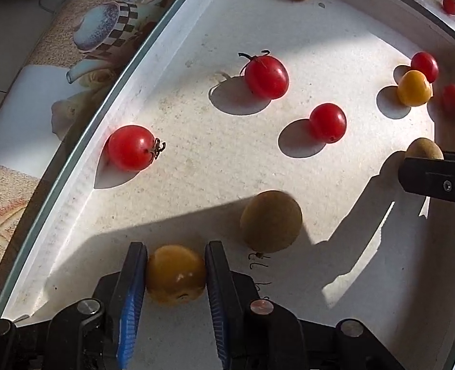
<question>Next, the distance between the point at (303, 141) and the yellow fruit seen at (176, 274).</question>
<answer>9.3 centimetres</answer>
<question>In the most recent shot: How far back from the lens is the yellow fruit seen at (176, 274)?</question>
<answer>10.7 centimetres</answer>
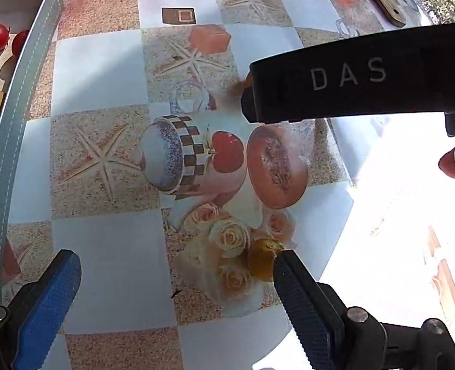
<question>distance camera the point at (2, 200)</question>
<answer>13.0 centimetres</answer>
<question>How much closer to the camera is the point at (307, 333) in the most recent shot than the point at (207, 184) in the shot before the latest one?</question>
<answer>5.6 centimetres</answer>
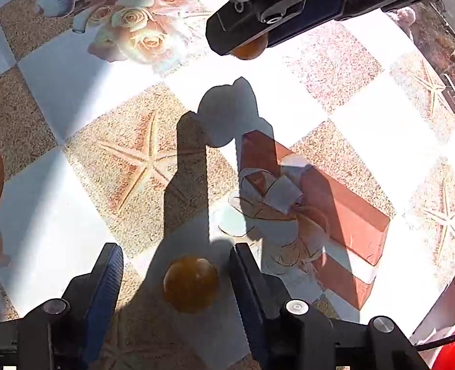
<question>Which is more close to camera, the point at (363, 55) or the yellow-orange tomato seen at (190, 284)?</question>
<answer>The yellow-orange tomato seen at (190, 284)</answer>
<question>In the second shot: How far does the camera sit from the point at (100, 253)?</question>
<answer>14.9 centimetres</answer>
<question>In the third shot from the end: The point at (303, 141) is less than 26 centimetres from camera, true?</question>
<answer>Yes</answer>
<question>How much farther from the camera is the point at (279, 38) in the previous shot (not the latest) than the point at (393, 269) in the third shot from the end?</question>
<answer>7.5 centimetres</answer>
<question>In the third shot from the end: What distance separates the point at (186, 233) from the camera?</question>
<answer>13.4 centimetres</answer>
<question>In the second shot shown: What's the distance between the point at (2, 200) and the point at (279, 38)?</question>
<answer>22.8 centimetres</answer>
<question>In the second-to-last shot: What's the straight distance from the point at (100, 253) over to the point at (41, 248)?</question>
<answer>3.6 centimetres</answer>
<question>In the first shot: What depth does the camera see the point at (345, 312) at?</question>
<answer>13.3 centimetres</answer>
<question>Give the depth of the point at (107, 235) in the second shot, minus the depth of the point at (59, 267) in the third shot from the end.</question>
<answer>3.0 centimetres</answer>
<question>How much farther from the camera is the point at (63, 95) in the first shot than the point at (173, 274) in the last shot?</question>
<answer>2.6 centimetres</answer>
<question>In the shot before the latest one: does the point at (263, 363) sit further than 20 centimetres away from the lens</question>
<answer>No</answer>
